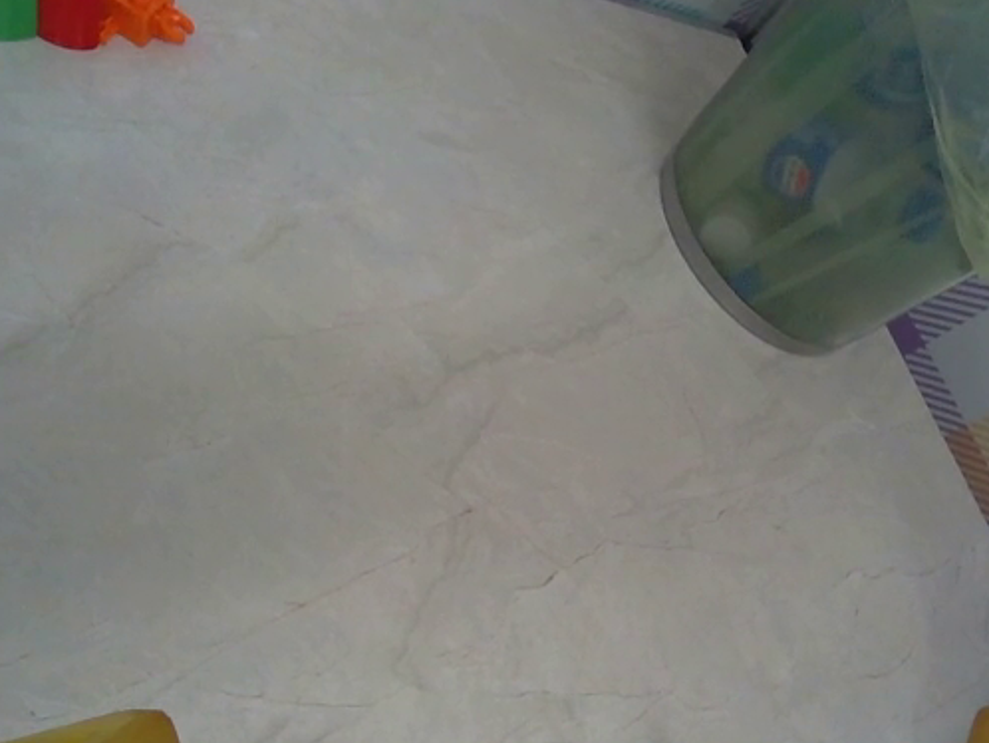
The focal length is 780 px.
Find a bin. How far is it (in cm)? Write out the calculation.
Pixel: (815, 277)
Edges: (765, 24), (843, 345)
Apparent size = √((843 - 765)² + (345 - 24)²) = 330 px
Physical size ≈ 23.0 cm
Distance = focal length · physical size / apparent size = 780 · 23.0 / 330 = 54.4 cm
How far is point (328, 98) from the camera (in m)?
0.450
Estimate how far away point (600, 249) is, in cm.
52.8
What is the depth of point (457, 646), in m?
0.355
